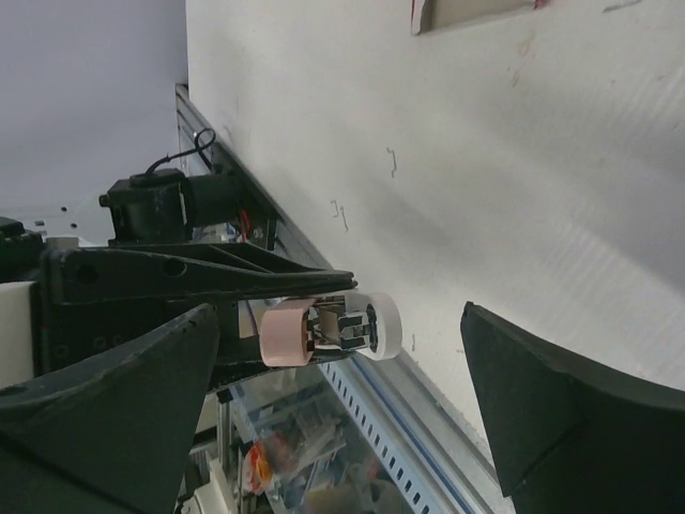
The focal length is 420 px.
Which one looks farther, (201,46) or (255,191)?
(201,46)

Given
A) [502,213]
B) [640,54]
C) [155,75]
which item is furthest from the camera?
[155,75]

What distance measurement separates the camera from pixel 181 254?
20.6 centimetres

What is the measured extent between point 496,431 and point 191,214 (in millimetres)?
435

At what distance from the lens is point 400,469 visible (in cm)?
34.1

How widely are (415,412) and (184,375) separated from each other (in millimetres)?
235

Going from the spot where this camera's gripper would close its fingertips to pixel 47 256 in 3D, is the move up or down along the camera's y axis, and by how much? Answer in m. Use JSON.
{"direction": "up", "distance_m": 0.019}

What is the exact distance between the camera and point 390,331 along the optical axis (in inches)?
6.45

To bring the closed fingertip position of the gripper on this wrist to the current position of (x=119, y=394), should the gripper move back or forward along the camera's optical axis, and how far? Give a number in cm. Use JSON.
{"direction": "back", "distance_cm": 6.7}

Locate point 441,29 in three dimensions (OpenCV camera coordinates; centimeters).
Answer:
(5.1, -12.1, 21.7)

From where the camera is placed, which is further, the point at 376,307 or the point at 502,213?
the point at 502,213

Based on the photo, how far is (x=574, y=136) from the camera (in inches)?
6.76

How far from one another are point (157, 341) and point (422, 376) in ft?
0.739

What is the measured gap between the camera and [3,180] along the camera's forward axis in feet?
2.136

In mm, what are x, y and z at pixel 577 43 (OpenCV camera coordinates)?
(93, -86, 163)

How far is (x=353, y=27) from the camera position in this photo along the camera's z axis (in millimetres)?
277

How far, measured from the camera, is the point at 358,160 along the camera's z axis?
30.3cm

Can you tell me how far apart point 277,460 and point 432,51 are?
23.86 inches

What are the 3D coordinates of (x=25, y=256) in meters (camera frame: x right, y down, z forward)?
(-0.202, -0.002, 0.261)

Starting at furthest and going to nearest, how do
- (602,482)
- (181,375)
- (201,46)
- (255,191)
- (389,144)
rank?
(201,46) > (255,191) > (389,144) > (181,375) > (602,482)

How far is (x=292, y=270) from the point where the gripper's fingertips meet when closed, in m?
0.076

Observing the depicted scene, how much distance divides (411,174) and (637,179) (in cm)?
12.6

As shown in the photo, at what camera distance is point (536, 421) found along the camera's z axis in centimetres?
9.2

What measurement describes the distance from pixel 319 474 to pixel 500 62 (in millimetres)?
477

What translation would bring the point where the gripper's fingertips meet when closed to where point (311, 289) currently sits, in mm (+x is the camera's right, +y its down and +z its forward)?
(-13, -4, 45)

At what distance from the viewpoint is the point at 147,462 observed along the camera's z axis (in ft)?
0.309

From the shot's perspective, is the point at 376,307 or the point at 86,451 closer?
the point at 86,451
